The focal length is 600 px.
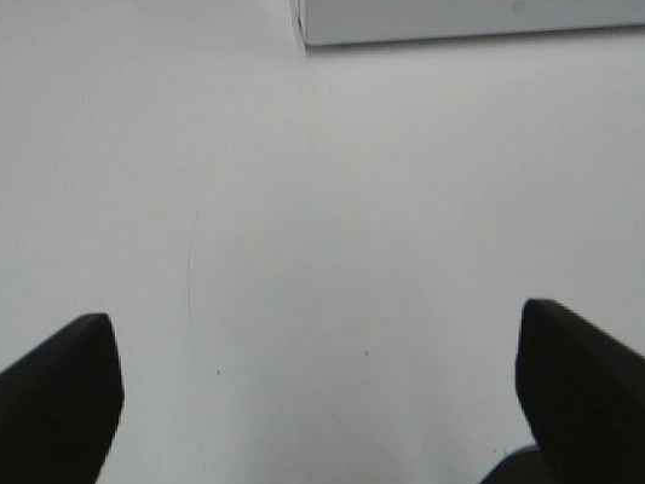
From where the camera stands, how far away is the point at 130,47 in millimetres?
510

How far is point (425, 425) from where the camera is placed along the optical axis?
0.352 metres

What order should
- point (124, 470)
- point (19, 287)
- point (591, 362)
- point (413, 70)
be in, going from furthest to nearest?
point (413, 70), point (19, 287), point (124, 470), point (591, 362)

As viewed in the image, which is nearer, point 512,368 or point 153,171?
point 512,368

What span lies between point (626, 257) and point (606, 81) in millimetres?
172

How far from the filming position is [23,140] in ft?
1.493

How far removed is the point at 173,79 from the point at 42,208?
0.494 feet

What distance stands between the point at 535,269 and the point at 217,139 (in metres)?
0.251

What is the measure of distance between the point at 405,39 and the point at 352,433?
1.082 ft

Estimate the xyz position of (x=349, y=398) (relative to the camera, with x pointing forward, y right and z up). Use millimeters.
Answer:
(359, 16, -92)

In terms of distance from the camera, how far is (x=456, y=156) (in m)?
0.456

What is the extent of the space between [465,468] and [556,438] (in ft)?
0.828

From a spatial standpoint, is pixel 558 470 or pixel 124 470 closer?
pixel 558 470

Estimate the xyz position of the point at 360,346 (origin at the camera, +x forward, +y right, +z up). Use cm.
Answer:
(37.5, 2.3, -6.5)

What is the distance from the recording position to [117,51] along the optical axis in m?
0.507

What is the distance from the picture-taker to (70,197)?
42.9 centimetres

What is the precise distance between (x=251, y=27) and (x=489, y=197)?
10.29 inches

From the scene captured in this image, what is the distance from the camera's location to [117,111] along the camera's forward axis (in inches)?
18.59

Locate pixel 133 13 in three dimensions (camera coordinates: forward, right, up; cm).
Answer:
(53.3, -17.0, 20.6)

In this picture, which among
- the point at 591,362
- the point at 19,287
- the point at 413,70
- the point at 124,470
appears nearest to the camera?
the point at 591,362

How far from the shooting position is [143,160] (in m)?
0.448

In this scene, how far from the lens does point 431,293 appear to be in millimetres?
396

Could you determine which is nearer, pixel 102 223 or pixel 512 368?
pixel 512 368
